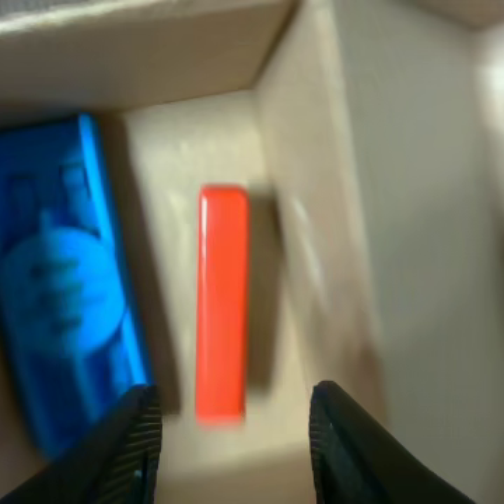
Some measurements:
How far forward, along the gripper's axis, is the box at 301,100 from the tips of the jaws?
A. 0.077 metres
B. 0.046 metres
A
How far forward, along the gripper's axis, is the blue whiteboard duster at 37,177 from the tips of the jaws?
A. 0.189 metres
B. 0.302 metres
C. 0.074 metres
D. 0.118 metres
D
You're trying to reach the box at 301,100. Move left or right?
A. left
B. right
B
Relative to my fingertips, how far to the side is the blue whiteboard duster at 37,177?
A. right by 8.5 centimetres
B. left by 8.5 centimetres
B
